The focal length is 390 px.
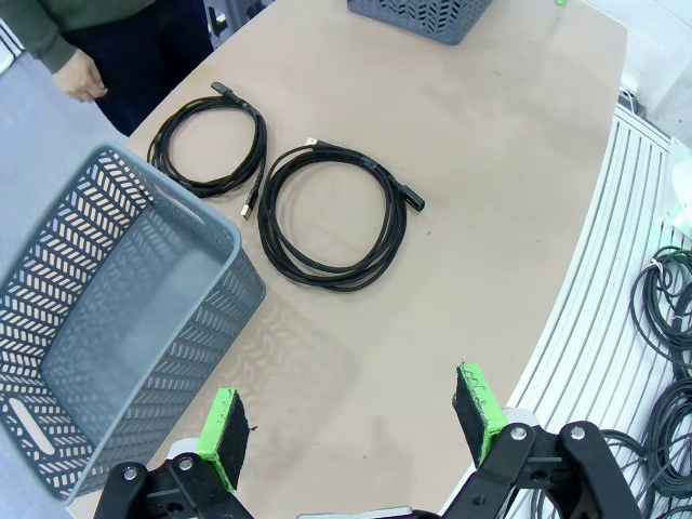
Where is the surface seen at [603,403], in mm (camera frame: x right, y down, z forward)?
(393, 211, 477)

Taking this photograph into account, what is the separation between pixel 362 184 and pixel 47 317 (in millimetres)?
421

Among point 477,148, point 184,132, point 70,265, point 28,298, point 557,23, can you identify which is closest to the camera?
point 28,298

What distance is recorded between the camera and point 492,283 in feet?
1.31

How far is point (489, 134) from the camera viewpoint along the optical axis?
46.0 centimetres

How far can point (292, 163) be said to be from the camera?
447mm

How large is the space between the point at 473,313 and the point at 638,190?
0.49 m

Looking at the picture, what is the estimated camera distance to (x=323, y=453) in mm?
355

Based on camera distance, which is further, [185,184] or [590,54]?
[590,54]

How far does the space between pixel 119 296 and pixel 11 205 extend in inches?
67.84

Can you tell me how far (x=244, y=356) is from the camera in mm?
389

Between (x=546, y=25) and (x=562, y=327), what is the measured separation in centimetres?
51.7

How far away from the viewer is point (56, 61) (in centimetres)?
50.2

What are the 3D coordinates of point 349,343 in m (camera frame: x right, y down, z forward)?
(0.005, 0.079, 0.389)

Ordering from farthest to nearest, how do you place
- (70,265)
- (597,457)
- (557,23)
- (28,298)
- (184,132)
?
(557,23) > (184,132) > (70,265) > (28,298) > (597,457)

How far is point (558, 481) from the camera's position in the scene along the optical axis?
88mm

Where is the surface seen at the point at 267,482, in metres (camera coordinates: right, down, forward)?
(-0.078, 0.219, 0.347)

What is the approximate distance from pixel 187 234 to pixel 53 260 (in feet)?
0.55

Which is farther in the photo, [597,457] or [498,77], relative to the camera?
[498,77]

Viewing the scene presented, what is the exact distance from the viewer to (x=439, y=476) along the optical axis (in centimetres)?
34.1

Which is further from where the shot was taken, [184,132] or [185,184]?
[184,132]

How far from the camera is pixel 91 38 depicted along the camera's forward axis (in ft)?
1.79

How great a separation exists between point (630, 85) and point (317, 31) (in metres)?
0.78
